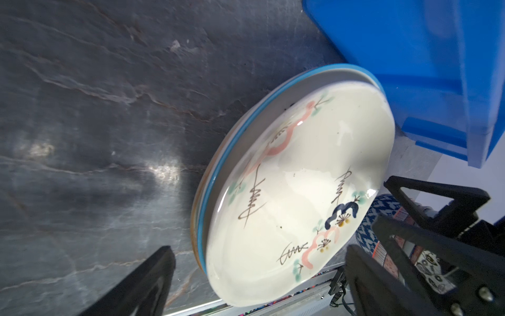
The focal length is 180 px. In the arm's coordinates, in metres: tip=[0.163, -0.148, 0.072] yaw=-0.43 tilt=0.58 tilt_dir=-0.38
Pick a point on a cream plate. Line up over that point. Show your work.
Cream plate: at (302, 186)
Spot straight below the gripper: (229, 223)
Offset right in the picture: about 0.073 m
Offset up in the picture: about -0.003 m
Picture right, in the arm's axes = (cos(yaw), sin(yaw)) = (cos(-0.43), sin(-0.43)) = (0.909, -0.417)
Picture up, in the arm's axes = (-sin(yaw), cos(yaw)) = (0.417, 0.909)
Move = offset right * picture right + offset up * picture up = 0.073 * (0.909, -0.417) + (-0.003) * (0.417, 0.909) = (0.065, -0.033) m
New position = tip + move = (0.163, -0.148) + (0.065, -0.033) = (0.228, -0.181) m
Length of the move = sqrt(0.065^2 + (-0.033)^2) = 0.073 m
Lined up already (within 0.02 m)? 0.073 >= 0.02, so no
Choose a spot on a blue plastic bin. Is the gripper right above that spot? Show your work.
Blue plastic bin: at (430, 46)
Spot straight below the gripper: (229, 223)
Offset right in the picture: about 0.120 m
Offset up in the picture: about 0.096 m
Picture right, in the arm's axes = (cos(yaw), sin(yaw)) = (cos(-0.43), sin(-0.43)) = (0.909, -0.417)
Picture up, in the arm's axes = (-sin(yaw), cos(yaw)) = (0.417, 0.909)
Move = offset right * picture right + offset up * picture up = 0.120 * (0.909, -0.417) + 0.096 * (0.417, 0.909) = (0.149, 0.037) m
New position = tip + move = (0.163, -0.148) + (0.149, 0.037) = (0.312, -0.111) m
Length of the move = sqrt(0.149^2 + 0.037^2) = 0.154 m
Lined up (within 0.02 m)? 0.154 >= 0.02, so no
